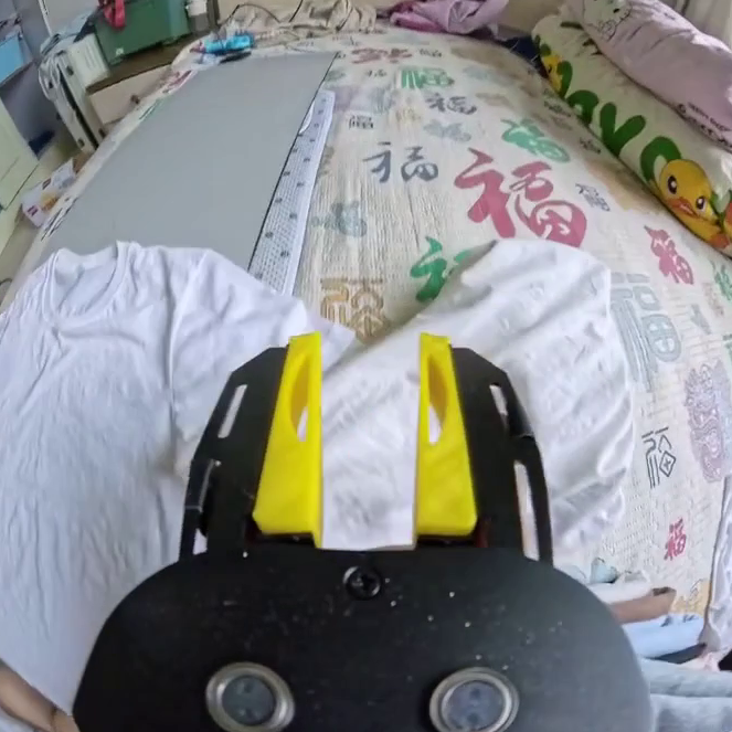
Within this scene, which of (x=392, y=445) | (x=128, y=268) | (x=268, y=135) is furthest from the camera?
(x=268, y=135)

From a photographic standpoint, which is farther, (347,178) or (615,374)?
(347,178)

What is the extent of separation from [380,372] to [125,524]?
0.357m

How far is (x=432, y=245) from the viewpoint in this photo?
1.388 ft

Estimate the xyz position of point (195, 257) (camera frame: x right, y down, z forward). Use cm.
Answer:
(-25.8, -15.9, 40.8)

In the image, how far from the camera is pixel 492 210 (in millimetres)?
455

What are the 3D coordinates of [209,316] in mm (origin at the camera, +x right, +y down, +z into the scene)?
(-208, -63, 376)

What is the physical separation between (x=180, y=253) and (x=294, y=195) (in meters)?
0.207

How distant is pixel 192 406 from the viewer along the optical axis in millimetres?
336

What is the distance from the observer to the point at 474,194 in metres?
0.468

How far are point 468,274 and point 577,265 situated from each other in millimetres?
158

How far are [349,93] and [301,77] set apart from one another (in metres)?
0.200

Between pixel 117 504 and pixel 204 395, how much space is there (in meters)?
0.183

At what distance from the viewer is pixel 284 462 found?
73mm

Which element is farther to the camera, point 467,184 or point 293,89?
point 293,89

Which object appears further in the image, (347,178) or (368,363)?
(347,178)

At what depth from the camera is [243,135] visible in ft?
1.753

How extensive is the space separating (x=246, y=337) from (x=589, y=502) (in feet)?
1.436

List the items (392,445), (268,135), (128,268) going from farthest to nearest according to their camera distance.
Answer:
(268,135) > (128,268) > (392,445)

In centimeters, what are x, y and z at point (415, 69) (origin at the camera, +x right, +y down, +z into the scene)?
(16.4, -96.2, 71.3)

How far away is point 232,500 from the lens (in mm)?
64

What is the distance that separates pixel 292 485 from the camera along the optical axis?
0.068 m

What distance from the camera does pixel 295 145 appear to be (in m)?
0.516
